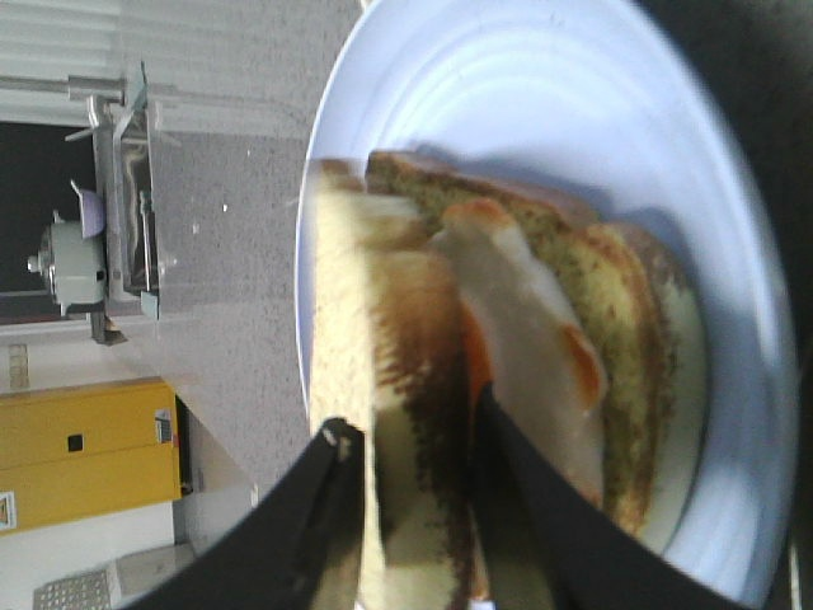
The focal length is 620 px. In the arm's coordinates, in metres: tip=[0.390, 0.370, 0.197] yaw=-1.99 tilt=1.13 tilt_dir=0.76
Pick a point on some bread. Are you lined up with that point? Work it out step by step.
Bread: pixel (614, 270)
Spot straight below the gripper: (553, 441)
Error right in the image ≈ 0.006 m
Error up in the image ≈ 0.035 m
Image right, in the arm's axes = (cos(yaw), sin(yaw)) = (cos(-1.99), sin(-1.99)) = (-0.407, -0.913)
Image up, in the arm's axes = (-sin(yaw), cos(yaw)) = (0.913, -0.407)
Move = error right * image right + error up * image up = 0.006 * (-0.407, -0.913) + 0.035 * (0.913, -0.407) = (0.030, -0.020) m
New position = tip + move = (0.390, 0.370) + (0.030, -0.020) = (0.420, 0.350) m
Length of the move = sqrt(0.030^2 + (-0.020)^2) = 0.036 m
Lined up (within 0.02 m)? 0.036 >= 0.02, so no
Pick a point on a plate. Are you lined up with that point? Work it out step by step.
Plate: pixel (568, 94)
Spot straight below the gripper: (553, 441)
Error right in the image ≈ -0.031 m, after correcting for the viewing angle (in raw pixels, the point is right of the landing spot)
Error up in the image ≈ 0.084 m
Image right, in the arm's axes = (cos(yaw), sin(yaw)) = (cos(-1.99), sin(-1.99)) = (-0.407, -0.913)
Image up, in the arm's axes = (-sin(yaw), cos(yaw)) = (0.913, -0.407)
Move = error right * image right + error up * image up = -0.031 * (-0.407, -0.913) + 0.084 * (0.913, -0.407) = (0.089, -0.006) m
New position = tip + move = (0.390, 0.370) + (0.089, -0.006) = (0.479, 0.364) m
Length of the move = sqrt(0.089^2 + (-0.006)^2) = 0.089 m
Lined up (within 0.02 m)? 0.089 >= 0.02, so no
